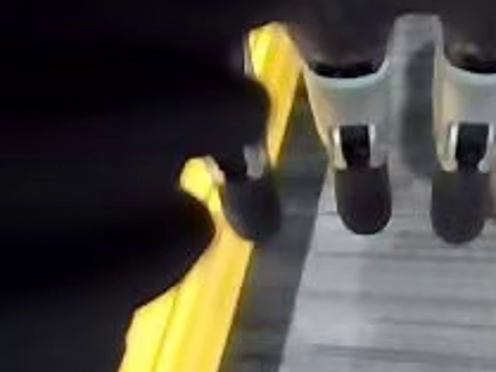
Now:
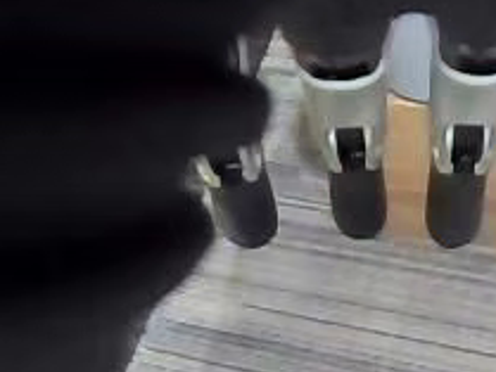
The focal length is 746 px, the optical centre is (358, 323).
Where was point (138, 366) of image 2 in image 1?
out of view
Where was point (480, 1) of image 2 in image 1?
on the gripper
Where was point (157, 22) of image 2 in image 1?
on the gripper
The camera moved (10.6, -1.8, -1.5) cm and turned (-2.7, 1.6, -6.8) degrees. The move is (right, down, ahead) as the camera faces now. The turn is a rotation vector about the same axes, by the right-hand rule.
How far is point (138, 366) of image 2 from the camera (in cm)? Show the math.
Same point in image 1: out of view, so can't triangulate
Depth ≈ 66.9 cm
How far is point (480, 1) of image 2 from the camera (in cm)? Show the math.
Same point in image 1: it moves with the camera, so can't triangulate
Depth ≈ 8.8 cm
